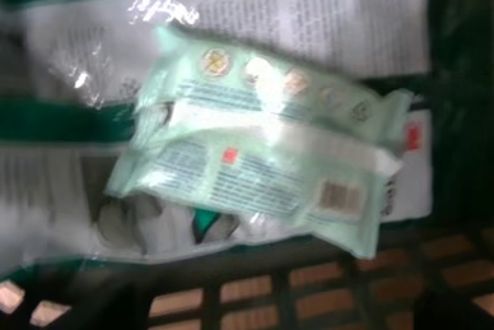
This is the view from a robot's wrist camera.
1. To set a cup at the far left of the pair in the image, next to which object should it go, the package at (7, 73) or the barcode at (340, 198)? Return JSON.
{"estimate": "the package"}
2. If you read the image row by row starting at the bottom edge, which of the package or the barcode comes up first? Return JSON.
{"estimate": "the barcode"}
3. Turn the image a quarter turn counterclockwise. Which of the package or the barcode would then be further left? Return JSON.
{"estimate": "the package"}
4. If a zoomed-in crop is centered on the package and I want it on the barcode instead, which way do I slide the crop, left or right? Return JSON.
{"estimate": "right"}
